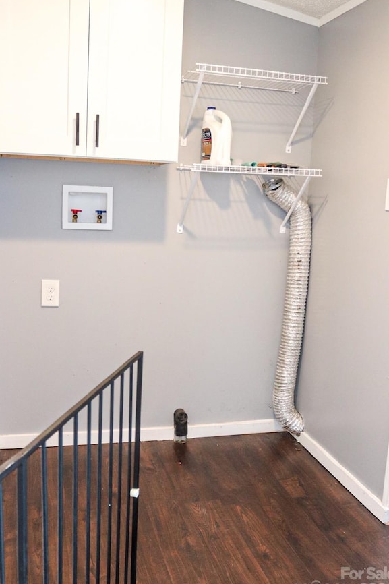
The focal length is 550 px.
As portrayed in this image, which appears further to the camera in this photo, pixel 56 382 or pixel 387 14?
pixel 56 382

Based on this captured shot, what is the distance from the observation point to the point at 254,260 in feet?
9.92

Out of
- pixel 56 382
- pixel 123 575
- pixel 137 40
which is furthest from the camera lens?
pixel 56 382

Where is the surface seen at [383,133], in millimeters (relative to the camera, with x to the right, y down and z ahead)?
(815, -685, 2363)

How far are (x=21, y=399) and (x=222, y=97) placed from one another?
1866mm

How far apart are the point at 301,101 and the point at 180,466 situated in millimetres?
2022

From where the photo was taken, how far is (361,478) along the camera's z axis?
2545 mm

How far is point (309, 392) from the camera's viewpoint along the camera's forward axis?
301 cm

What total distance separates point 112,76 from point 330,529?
2.12 m

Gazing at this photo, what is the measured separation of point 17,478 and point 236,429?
2194 millimetres

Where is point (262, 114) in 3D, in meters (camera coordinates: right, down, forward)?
(0.36, -0.94, 2.91)

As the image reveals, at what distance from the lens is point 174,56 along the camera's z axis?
2.37 m

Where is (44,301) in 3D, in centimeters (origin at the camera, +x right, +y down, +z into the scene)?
(-76, 5, 277)

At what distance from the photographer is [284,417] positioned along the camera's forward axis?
3.04m

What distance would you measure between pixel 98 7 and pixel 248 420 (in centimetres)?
223

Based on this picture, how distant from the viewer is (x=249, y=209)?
298cm

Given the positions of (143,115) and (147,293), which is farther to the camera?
(147,293)

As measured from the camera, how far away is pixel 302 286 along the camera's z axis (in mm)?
2943

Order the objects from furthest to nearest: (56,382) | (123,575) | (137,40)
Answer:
(56,382) > (137,40) > (123,575)

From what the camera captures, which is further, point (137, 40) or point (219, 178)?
point (219, 178)

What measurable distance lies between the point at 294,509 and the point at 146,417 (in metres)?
0.94

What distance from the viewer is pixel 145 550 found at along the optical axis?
213 centimetres

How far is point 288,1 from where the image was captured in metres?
2.70
